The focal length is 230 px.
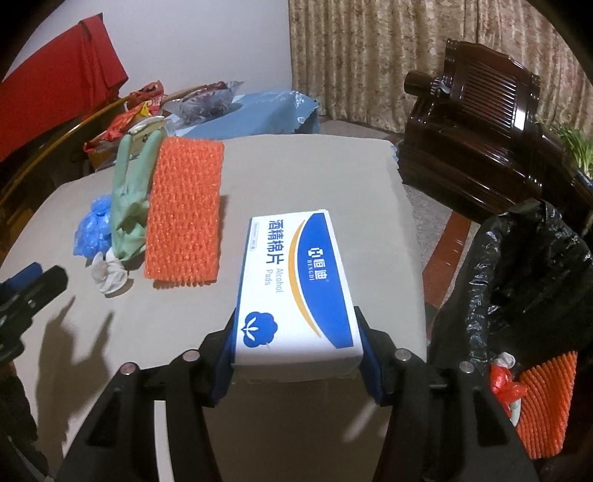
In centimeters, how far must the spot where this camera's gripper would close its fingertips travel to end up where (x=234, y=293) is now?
6.2

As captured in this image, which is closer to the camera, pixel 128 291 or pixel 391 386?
pixel 391 386

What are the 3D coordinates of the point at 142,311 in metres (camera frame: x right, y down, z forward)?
(-0.133, 0.051, 0.160)

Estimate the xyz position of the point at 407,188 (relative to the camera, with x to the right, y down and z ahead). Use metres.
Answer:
(0.597, -0.349, 1.092)

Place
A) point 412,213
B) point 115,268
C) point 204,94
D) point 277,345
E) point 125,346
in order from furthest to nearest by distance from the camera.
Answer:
point 204,94 > point 412,213 > point 115,268 > point 125,346 > point 277,345

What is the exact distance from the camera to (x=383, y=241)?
19.0 cm

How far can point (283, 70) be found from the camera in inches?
70.54

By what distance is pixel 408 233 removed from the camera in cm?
20.1

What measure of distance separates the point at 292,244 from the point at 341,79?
86.95 inches

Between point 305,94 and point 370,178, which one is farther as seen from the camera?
point 305,94

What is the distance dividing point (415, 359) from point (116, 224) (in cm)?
24.1

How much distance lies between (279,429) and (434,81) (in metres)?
1.25

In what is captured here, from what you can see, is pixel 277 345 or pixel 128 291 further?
pixel 128 291

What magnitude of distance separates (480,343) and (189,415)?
0.15m

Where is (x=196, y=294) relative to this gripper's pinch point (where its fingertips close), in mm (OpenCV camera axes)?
(-81, -3, 40)

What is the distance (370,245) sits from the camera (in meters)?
0.19

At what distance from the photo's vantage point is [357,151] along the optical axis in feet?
1.03

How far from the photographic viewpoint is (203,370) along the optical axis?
7.1 cm

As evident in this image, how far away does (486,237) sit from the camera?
0.458 feet

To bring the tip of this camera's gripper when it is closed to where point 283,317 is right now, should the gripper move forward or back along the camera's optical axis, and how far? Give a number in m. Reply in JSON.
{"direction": "back", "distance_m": 0.032}

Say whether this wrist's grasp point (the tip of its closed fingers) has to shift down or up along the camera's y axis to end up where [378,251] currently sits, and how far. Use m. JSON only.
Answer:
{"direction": "up", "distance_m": 0.037}

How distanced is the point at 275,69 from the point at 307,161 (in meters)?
2.23

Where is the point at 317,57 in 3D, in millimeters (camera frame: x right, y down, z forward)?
(195, -1876, 1578)

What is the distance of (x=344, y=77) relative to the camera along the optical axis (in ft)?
5.21

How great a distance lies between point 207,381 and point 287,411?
70mm

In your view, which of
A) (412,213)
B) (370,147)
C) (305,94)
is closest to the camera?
(412,213)

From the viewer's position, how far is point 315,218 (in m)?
0.15
